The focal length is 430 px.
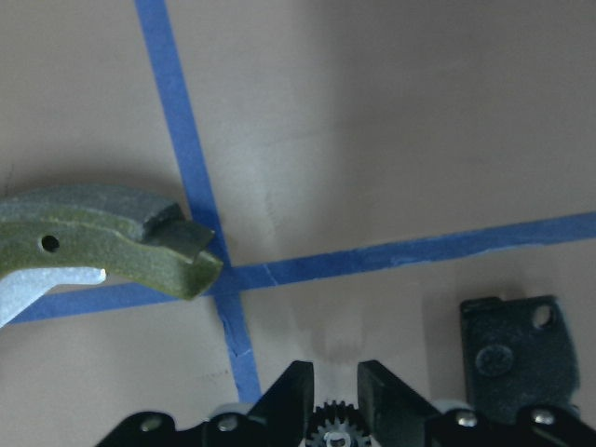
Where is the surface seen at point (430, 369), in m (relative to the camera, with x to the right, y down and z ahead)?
(0.052, 0.059, 0.173)

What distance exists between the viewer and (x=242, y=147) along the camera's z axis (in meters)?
0.152

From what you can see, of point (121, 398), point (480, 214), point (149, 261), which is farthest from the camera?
point (121, 398)

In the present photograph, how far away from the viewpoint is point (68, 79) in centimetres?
14.7

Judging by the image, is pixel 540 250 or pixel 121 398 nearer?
pixel 540 250

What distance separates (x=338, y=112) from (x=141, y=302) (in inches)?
4.10

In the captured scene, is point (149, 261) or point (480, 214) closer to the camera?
point (149, 261)

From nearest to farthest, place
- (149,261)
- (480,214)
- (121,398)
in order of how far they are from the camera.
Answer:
(149,261) → (480,214) → (121,398)

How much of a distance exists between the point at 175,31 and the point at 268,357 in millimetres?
125

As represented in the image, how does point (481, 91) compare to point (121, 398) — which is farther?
point (121, 398)

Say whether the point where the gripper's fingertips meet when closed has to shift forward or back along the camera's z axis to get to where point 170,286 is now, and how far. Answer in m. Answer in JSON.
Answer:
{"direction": "back", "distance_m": 0.020}

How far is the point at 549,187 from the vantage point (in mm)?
153

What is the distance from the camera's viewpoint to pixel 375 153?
15.1cm

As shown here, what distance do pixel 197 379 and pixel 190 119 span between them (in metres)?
0.104

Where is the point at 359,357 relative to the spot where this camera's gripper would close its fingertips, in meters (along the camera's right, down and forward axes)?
(0.011, -0.005, 0.012)

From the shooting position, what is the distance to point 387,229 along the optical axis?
159 millimetres

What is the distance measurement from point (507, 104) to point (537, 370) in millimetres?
98

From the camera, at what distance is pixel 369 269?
0.163 meters

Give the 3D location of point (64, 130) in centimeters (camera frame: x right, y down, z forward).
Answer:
(-8.4, -3.2, 15.1)

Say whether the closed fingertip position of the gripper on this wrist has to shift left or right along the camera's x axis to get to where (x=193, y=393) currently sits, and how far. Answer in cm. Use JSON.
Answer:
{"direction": "left", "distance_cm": 5.7}

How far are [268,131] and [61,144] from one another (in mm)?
74

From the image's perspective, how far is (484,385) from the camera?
0.163 m

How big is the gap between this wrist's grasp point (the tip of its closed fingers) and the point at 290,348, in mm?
22

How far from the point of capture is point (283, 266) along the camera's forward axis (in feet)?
0.535

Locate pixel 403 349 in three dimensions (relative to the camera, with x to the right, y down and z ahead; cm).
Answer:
(4.0, 5.1, 17.1)

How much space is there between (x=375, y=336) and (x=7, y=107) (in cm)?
15.8

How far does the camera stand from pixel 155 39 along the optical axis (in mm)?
143
